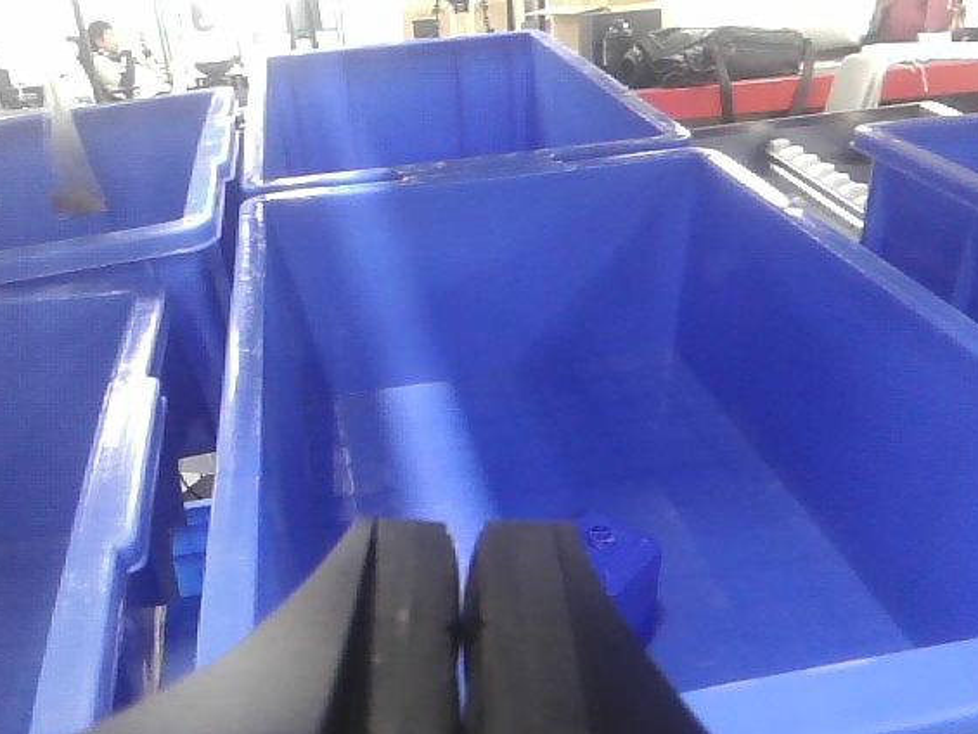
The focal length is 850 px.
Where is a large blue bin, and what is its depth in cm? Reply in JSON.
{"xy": [366, 113], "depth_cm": 104.6}
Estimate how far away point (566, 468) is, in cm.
59.9
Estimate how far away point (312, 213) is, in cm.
61.4
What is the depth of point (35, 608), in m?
0.52
